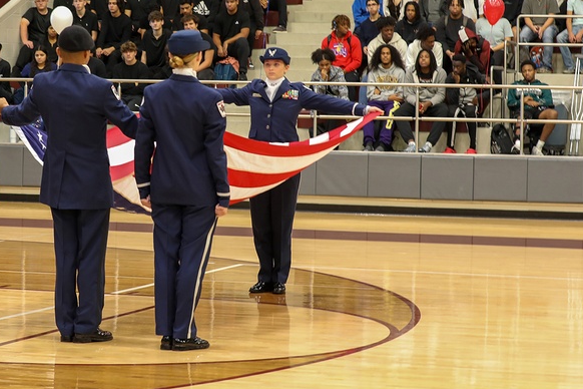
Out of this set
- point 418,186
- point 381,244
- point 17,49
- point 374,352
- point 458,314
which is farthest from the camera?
point 17,49

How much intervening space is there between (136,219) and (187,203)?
798 cm

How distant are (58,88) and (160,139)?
0.72 meters

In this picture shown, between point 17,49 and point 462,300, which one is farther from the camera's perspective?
point 17,49

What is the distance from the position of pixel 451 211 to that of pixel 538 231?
69.9 inches

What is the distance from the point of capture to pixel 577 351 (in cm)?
793

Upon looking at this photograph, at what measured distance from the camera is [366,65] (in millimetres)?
17415

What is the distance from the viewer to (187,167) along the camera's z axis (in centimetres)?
780

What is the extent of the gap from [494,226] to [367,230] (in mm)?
1733

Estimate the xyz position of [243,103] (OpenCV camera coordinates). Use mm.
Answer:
(-379, -723, 10279)

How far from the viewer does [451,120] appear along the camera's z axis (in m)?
16.5

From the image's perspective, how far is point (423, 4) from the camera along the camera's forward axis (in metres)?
18.1

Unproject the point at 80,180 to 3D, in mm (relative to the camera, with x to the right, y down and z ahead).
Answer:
(-1293, -82, 7870)

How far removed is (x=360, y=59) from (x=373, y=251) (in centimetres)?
514

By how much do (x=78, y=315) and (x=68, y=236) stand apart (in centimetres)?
49

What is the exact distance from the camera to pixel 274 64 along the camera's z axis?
980cm

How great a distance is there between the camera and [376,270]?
11350 millimetres

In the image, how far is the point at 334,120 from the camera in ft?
57.6

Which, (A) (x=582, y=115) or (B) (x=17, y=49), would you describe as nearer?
(A) (x=582, y=115)

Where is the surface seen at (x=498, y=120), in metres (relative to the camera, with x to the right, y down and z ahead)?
(2.56, -0.92, 16.15)

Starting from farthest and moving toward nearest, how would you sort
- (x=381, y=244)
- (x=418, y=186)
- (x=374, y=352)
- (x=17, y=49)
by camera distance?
1. (x=17, y=49)
2. (x=418, y=186)
3. (x=381, y=244)
4. (x=374, y=352)

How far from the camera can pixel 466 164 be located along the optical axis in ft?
54.4

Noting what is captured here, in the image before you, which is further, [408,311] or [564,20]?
[564,20]
